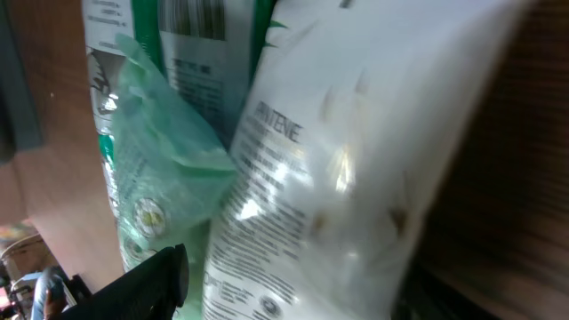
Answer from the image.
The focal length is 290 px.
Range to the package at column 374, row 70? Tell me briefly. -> 5.4cm.
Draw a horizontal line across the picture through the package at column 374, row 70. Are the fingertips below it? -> Yes.
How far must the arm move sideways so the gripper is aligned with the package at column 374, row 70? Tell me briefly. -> Maybe 1.8cm to the right.
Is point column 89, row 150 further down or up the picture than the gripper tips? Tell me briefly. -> In the picture, point column 89, row 150 appears further up.
